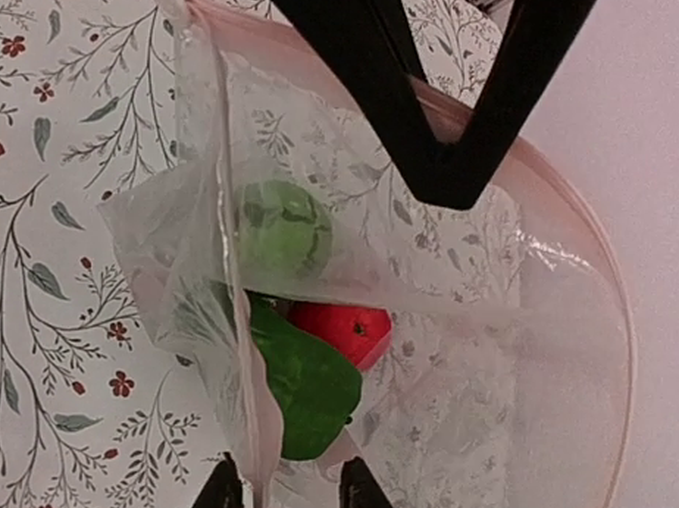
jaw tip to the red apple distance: 24 centimeters.
